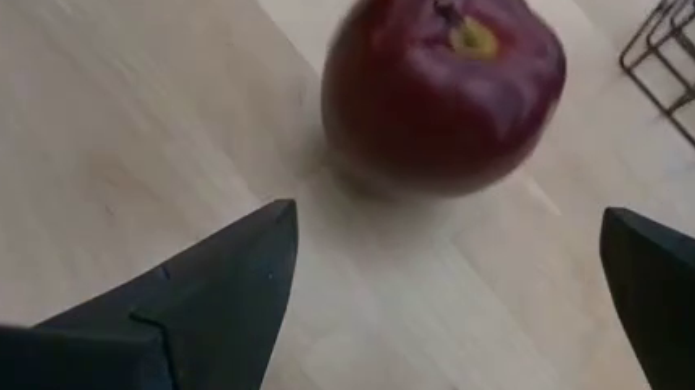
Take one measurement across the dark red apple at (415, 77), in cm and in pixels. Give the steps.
True size ~ 6.6 cm
Edge pixels: (325, 71), (561, 88)
Size in the image = sqrt((561 - 325)**2 + (88 - 71)**2) = 237 px
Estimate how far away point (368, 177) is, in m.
0.158
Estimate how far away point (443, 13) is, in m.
0.140
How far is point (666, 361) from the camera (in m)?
0.084
